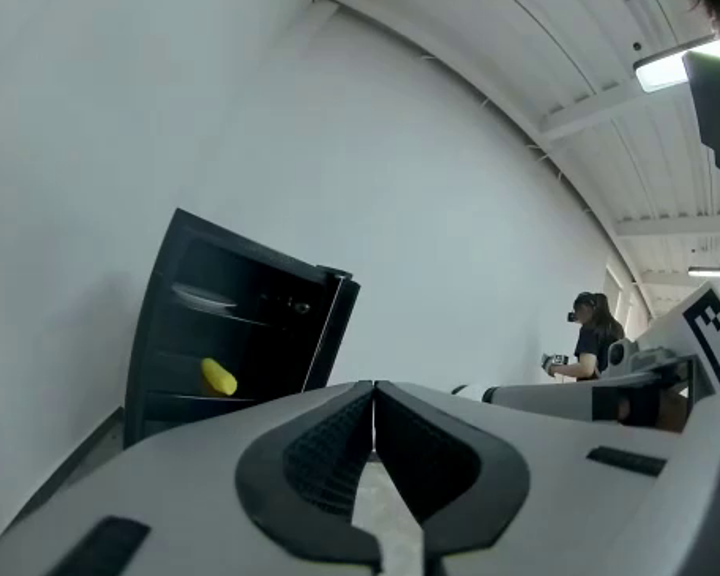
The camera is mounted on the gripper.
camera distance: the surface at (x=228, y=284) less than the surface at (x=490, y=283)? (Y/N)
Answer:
Y
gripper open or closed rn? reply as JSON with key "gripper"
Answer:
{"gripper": "closed"}
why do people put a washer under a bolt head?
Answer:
A washer spreads the clamping load and protects the surface underneath.
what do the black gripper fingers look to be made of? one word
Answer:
Plastic
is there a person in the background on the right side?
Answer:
Yes, someone with long dark hair is standing over on the right.
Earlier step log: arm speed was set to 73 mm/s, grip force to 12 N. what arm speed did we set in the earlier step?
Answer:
The arm speed was set to 73 mm/s.
